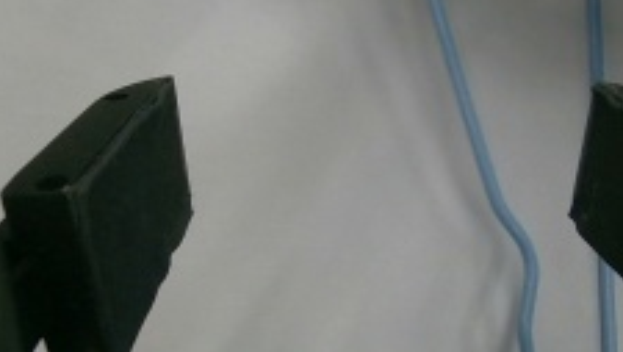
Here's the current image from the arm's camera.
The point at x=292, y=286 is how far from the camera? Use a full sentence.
Relative to the camera, the point at x=292, y=286 sits at a depth of 7.1 in.
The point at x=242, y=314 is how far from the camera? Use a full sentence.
Relative to the camera, the point at x=242, y=314 sits at a depth of 6.9 in.
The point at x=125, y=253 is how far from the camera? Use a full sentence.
Relative to the camera, the point at x=125, y=253 sits at a depth of 3.5 in.
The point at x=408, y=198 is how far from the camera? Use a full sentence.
Relative to the camera, the point at x=408, y=198 sits at a depth of 7.7 in.
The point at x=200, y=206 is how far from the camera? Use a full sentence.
Relative to the camera, the point at x=200, y=206 sits at a depth of 7.3 in.
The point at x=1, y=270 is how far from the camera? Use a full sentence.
Relative to the camera, the point at x=1, y=270 sits at a depth of 2.8 in.
